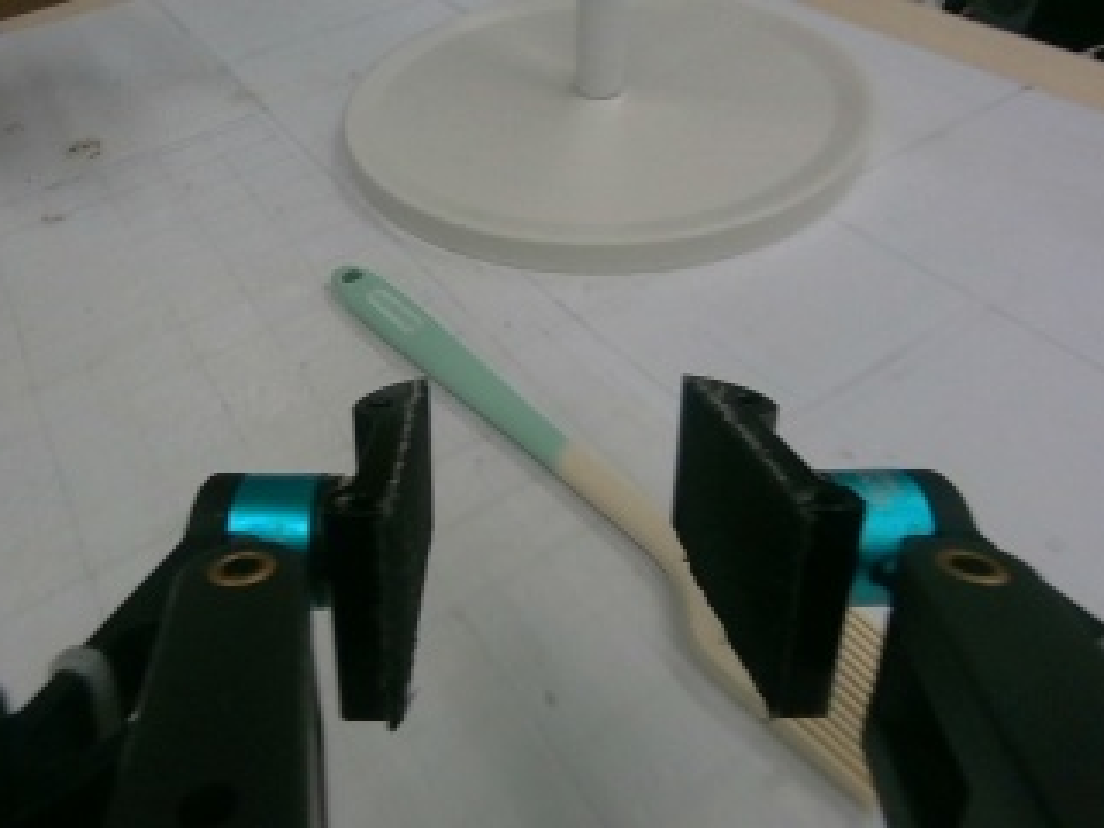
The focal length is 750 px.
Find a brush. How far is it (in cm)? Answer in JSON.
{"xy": [822, 736], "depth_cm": 14.0}
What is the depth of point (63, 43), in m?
0.425
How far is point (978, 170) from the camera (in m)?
0.266
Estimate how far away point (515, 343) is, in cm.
22.5
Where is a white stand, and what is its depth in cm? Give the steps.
Pixel: (588, 143)
Edges: (346, 136), (864, 136)
Apparent span = 864 - 346 = 518 px
Actual span ≈ 19.2 cm
Depth = focal length · actual span / apparent span = 750 · 19.2 / 518 = 27.8 cm
